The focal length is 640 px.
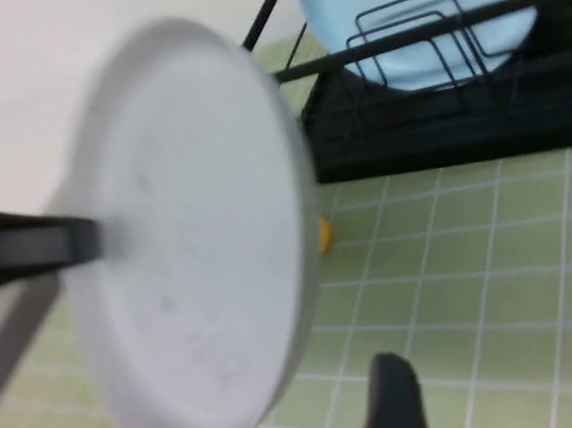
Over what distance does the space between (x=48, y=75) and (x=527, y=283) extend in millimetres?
897

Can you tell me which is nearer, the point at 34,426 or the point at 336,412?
the point at 336,412

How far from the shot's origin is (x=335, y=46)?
54.3 centimetres

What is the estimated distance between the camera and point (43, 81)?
1.084 m

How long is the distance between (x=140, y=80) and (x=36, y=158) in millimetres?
622

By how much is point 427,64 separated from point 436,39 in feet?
0.067

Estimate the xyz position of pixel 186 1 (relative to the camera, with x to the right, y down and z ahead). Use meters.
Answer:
(-0.126, -0.270, 0.830)

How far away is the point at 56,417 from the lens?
56.3 centimetres

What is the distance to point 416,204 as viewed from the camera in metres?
0.500

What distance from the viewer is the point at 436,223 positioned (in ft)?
1.571

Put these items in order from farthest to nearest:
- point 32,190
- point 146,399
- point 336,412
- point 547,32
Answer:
point 32,190
point 547,32
point 336,412
point 146,399

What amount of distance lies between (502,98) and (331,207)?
15.8 centimetres

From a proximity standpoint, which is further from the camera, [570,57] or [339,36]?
[339,36]

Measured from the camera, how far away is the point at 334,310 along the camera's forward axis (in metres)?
0.480

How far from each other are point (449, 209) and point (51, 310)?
1.368 feet

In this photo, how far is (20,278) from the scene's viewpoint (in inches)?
12.53

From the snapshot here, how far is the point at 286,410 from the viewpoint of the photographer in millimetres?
449

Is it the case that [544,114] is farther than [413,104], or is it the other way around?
[413,104]

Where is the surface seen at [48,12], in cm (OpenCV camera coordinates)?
(-34.3, -29.2, 94.4)

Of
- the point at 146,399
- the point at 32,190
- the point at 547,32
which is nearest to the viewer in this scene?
the point at 146,399

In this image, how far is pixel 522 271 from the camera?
422mm

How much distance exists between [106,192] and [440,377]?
23.3cm

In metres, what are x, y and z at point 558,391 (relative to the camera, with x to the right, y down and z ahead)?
(0.155, 0.101, 0.368)
